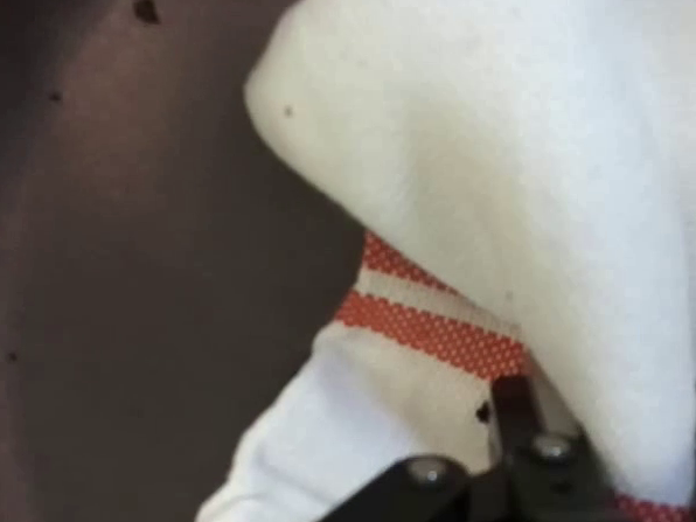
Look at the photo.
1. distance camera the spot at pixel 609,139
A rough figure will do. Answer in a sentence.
I'd estimate 0.13 meters.
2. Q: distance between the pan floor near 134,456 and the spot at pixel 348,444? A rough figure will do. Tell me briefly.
roughly 0.05 meters
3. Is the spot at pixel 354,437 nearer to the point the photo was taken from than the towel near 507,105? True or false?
False
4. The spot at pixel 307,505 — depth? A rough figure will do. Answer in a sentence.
I'd estimate 0.16 meters.
